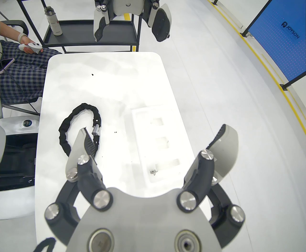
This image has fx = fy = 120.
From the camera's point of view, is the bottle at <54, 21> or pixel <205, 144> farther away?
pixel <205, 144>
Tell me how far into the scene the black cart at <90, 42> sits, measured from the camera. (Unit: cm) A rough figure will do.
79
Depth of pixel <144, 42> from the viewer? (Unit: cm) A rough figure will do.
155
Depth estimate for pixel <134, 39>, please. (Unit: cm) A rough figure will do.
90
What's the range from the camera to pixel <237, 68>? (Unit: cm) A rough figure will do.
179
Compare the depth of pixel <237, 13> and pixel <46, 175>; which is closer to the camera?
pixel <46, 175>
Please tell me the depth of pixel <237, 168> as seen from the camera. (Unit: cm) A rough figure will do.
118
